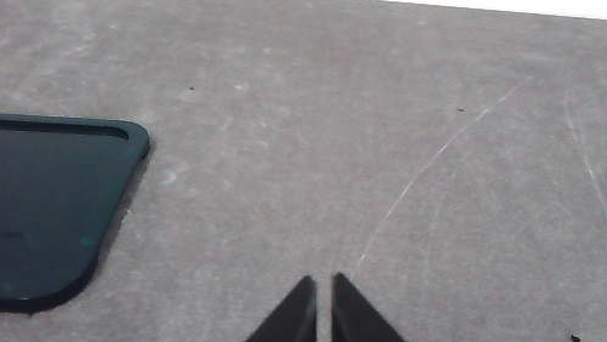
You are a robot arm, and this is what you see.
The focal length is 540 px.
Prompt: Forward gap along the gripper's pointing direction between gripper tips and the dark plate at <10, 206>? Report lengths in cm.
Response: Roughly 16.9 centimeters

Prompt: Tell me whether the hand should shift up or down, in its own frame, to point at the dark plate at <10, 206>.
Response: Down

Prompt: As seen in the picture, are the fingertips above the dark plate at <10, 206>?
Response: No

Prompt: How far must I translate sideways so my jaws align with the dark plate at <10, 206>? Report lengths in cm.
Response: Left: 17.2 centimeters

